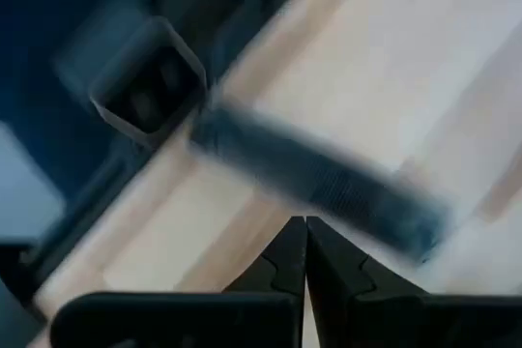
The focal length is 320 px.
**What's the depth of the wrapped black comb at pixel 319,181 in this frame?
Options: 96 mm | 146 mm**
146 mm

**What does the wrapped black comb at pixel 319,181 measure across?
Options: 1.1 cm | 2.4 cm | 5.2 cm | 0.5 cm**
2.4 cm

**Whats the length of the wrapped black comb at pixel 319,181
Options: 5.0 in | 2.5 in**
5.0 in

